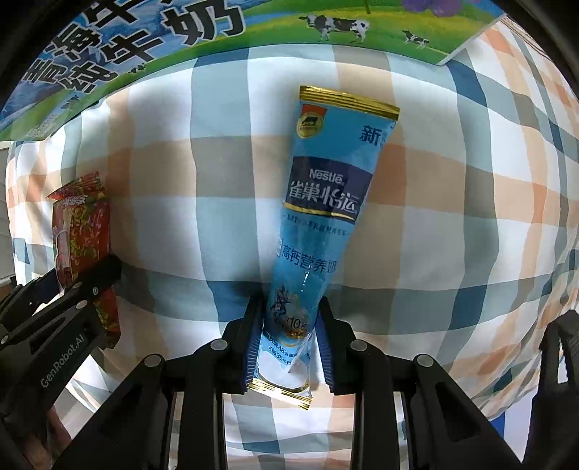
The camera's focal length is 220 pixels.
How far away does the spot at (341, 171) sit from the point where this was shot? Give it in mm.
The spot at (341, 171) sits about 77 mm away.
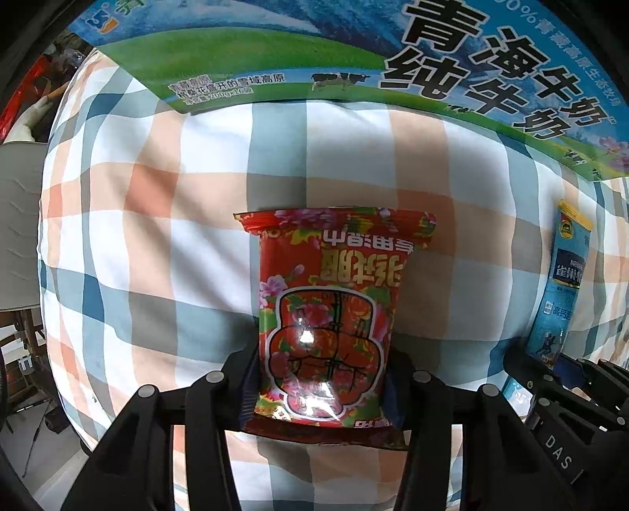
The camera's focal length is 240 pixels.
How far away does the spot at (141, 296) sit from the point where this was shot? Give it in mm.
The spot at (141, 296) sits about 97 mm away.
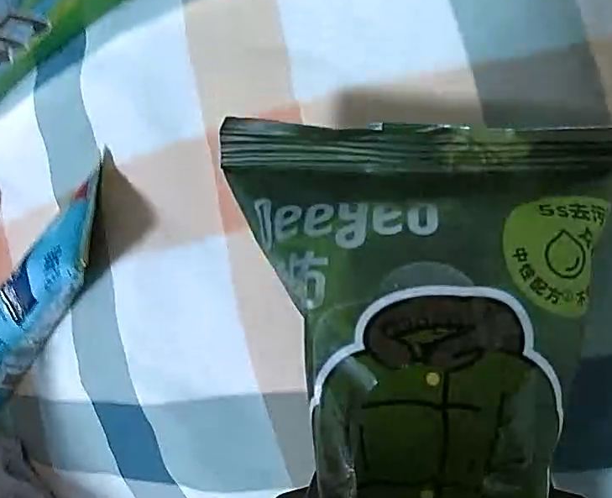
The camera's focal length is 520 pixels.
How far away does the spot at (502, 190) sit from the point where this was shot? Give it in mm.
The spot at (502, 190) sits about 79 mm away.
